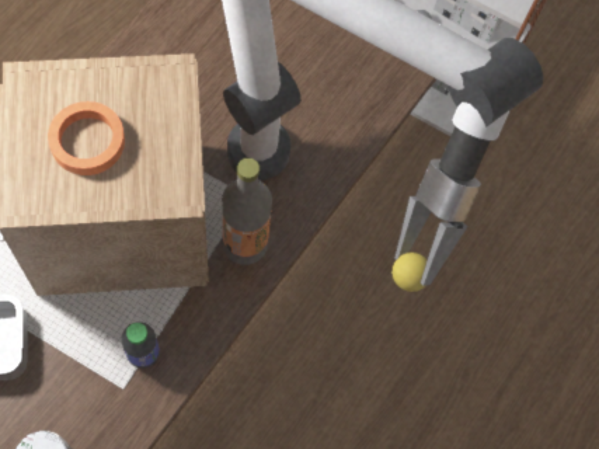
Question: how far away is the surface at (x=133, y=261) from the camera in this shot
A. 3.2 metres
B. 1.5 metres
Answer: B.

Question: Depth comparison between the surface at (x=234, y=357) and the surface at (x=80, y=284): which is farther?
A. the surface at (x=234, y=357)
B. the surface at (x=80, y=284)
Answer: A.

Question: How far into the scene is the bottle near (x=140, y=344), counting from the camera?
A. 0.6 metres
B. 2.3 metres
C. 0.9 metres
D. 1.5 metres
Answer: D.

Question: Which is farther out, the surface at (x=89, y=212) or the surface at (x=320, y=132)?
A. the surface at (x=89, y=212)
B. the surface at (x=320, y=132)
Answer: B.

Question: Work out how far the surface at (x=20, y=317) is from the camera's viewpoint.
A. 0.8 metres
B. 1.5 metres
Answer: B.

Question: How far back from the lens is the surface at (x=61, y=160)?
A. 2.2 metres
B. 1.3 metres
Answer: B.

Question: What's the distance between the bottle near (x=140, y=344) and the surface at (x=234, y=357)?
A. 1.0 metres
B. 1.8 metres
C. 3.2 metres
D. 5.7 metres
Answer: A.

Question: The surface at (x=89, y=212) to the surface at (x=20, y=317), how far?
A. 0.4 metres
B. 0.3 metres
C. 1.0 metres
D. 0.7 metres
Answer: B.

